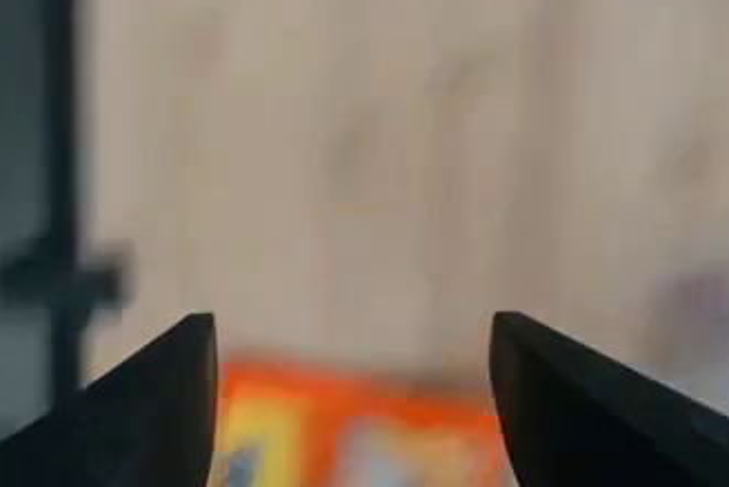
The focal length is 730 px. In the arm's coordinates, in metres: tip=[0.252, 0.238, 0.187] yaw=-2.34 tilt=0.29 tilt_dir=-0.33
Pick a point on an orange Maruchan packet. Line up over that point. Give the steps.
Orange Maruchan packet: pixel (356, 456)
Spot straight below the gripper: (381, 215)
Error right in the image: about -0.010 m
Error up in the image: about -0.107 m
Image right, in the arm's axes = (cos(yaw), sin(yaw)) = (cos(-2.34), sin(-2.34)) = (-0.696, -0.718)
Image up, in the arm's axes = (-sin(yaw), cos(yaw)) = (0.718, -0.696)
Move = error right * image right + error up * image up = -0.010 * (-0.696, -0.718) + (-0.107) * (0.718, -0.696) = (-0.070, 0.082) m
New position = tip + move = (0.252, 0.238) + (-0.070, 0.082) = (0.182, 0.320) m
Length of the move = sqrt((-0.070)^2 + 0.082^2) = 0.108 m
Lined up before moving (within 0.02 m)? 0.108 >= 0.02, so no
